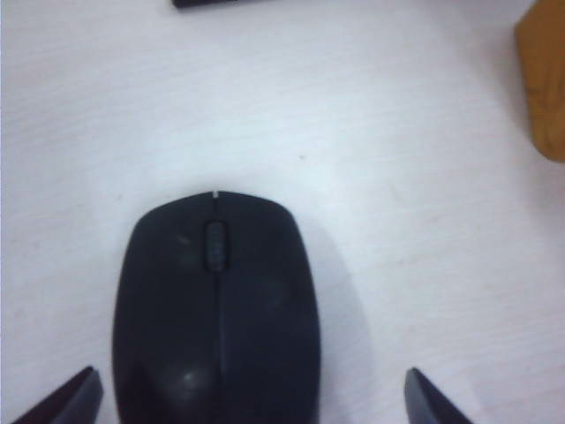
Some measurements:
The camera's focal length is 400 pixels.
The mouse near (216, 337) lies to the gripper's left.
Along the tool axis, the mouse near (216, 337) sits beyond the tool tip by 0.015 meters.
